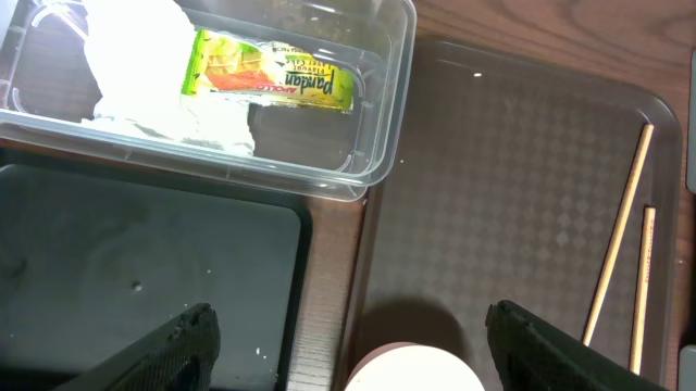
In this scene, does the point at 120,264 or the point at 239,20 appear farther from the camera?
the point at 239,20

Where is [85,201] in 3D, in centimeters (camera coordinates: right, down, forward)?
(-22.1, 0.4, 29.1)

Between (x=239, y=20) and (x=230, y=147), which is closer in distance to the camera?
(x=230, y=147)

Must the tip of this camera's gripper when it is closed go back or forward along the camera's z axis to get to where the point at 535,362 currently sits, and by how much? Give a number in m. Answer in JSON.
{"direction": "back", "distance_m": 0.026}

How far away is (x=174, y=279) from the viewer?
0.293 m

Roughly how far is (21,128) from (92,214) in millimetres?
92

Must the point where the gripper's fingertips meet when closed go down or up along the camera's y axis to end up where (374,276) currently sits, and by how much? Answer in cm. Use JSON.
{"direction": "down", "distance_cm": 3.7}

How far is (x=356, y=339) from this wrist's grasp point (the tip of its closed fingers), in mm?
228

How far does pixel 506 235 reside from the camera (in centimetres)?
33.1

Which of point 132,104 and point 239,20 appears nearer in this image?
point 132,104

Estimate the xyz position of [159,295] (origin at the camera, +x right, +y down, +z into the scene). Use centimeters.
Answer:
(-15.9, 8.2, 29.0)

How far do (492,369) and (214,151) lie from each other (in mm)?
298

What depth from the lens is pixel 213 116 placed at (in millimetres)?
287

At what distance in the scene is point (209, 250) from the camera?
299 millimetres

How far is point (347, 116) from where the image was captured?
0.321 metres

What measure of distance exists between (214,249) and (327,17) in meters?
0.233

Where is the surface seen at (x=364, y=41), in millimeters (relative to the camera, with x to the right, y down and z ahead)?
(13, -143, 325)

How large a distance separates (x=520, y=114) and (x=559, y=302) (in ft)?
0.602

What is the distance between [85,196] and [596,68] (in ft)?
1.644

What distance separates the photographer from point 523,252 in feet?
1.086

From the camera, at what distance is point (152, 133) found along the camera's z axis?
0.281 m

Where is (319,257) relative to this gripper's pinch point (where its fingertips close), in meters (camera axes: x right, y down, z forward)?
(-0.027, 0.020, 0.214)

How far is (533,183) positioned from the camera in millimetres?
339

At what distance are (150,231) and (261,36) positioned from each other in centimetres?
19.4

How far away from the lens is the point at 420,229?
1.055 feet
